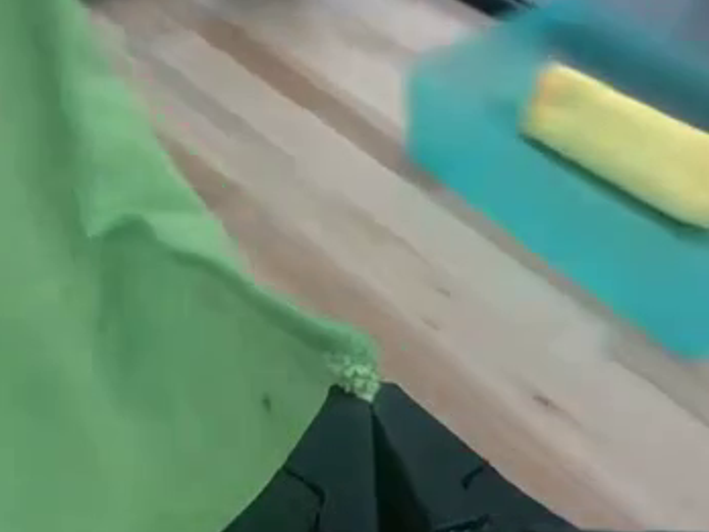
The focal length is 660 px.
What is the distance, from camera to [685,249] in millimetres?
452

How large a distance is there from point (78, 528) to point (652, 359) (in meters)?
0.320

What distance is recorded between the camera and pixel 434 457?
7.8 centimetres

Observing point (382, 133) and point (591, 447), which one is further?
point (382, 133)

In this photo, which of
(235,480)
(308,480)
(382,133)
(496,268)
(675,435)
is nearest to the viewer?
(308,480)

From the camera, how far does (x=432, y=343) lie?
380mm

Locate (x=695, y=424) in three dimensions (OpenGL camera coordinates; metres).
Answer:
(0.180, -0.085, -0.364)

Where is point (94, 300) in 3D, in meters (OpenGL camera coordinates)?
(-0.145, -0.019, -0.356)

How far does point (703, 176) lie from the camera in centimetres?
44.8

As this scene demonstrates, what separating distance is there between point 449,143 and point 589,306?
13.6 cm

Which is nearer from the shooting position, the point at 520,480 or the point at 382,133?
the point at 520,480

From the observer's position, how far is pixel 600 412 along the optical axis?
1.187 feet

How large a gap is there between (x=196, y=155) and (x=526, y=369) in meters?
0.264

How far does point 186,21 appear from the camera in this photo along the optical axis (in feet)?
1.913

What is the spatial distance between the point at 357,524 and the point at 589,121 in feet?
1.512

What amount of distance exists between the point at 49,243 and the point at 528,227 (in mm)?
297

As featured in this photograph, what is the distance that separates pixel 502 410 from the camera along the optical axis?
1.166 feet

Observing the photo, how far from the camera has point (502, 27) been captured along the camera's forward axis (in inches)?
19.62

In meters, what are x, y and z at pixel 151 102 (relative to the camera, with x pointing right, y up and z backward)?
(-0.157, 0.125, -0.501)

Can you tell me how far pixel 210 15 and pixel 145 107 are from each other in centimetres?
14.6

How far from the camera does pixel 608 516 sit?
0.323m

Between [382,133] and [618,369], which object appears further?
[382,133]

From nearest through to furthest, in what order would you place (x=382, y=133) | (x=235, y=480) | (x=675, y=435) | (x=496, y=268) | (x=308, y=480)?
(x=308, y=480), (x=235, y=480), (x=675, y=435), (x=496, y=268), (x=382, y=133)
